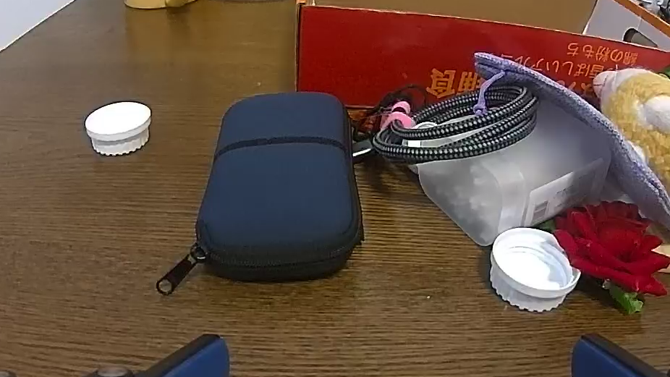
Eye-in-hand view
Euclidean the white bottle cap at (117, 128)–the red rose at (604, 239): 265 millimetres
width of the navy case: 68 millimetres
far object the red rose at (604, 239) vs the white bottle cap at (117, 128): The white bottle cap
